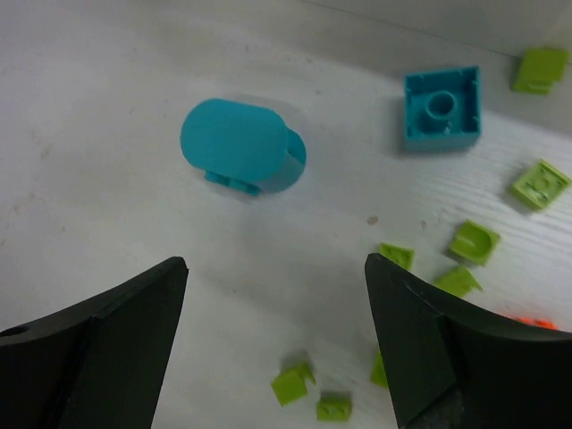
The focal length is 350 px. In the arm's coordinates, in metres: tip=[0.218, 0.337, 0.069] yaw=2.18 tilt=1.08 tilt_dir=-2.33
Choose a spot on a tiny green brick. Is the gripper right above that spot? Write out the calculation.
Tiny green brick: at (331, 408)
Where the gripper would land: (307, 265)
Gap right in the picture: about 0.012 m
Gap up in the picture: about -0.070 m
Picture right, in the arm's axes = (cos(yaw), sin(yaw)) = (cos(2.18), sin(2.18)) = (-0.572, 0.820)
Picture up, in the arm's axes = (-sin(yaw), cos(yaw)) = (-0.820, -0.572)
Move = gap right * picture right + gap up * picture up = 0.012 * (-0.572, 0.820) + (-0.070) * (-0.820, -0.572) = (0.051, 0.050) m
Goal = tip + move = (0.218, 0.337) + (0.051, 0.050) = (0.269, 0.387) m
Distance to move = sqrt(0.051^2 + 0.050^2) = 0.071 m
Lined up (within 0.02 m)? 0.071 >= 0.02, so no
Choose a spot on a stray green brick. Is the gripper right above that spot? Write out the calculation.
Stray green brick: at (539, 187)
Where the gripper would land: (307, 265)
Gap right in the picture: about 0.107 m
Gap up in the picture: about 0.031 m
Picture right, in the arm's axes = (cos(yaw), sin(yaw)) = (cos(2.18), sin(2.18)) = (-0.572, 0.820)
Picture up, in the arm's axes = (-sin(yaw), cos(yaw)) = (-0.820, -0.572)
Move = gap right * picture right + gap up * picture up = 0.107 * (-0.572, 0.820) + 0.031 * (-0.820, -0.572) = (-0.087, 0.070) m
Goal = tip + move = (0.218, 0.337) + (-0.087, 0.070) = (0.131, 0.407) m
Distance to move = sqrt((-0.087)^2 + 0.070^2) = 0.112 m
Lined up (within 0.02 m)? 0.112 >= 0.02, so no
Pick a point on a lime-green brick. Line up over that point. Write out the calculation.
Lime-green brick: at (542, 66)
Where the gripper would land: (307, 265)
Gap right in the picture: about 0.112 m
Gap up in the picture: about 0.083 m
Picture right, in the arm's axes = (cos(yaw), sin(yaw)) = (cos(2.18), sin(2.18)) = (-0.572, 0.820)
Picture up, in the arm's axes = (-sin(yaw), cos(yaw)) = (-0.820, -0.572)
Move = gap right * picture right + gap up * picture up = 0.112 * (-0.572, 0.820) + 0.083 * (-0.820, -0.572) = (-0.132, 0.044) m
Goal = tip + move = (0.218, 0.337) + (-0.132, 0.044) = (0.086, 0.381) m
Distance to move = sqrt((-0.132)^2 + 0.044^2) = 0.139 m
Lined up to begin with (within 0.02 m)? 0.139 >= 0.02, so no
